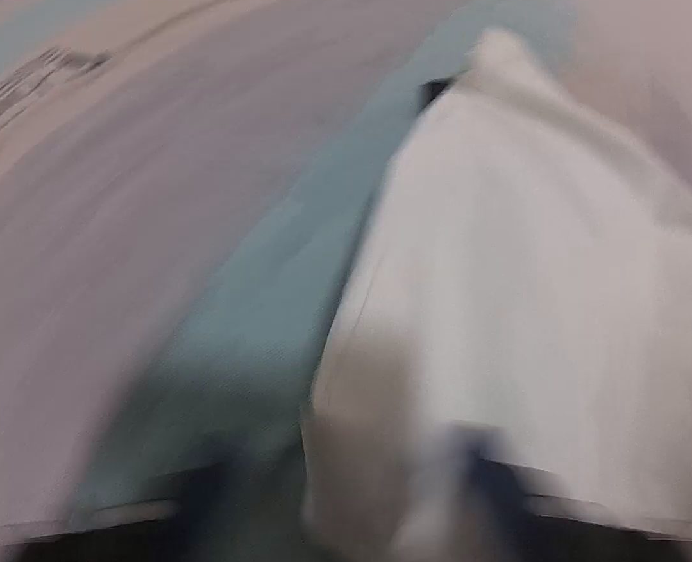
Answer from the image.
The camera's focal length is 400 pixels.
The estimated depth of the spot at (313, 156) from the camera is 16.8 cm.
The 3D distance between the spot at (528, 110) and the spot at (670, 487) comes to 21.9 cm.
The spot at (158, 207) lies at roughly 13.6 cm from the camera.
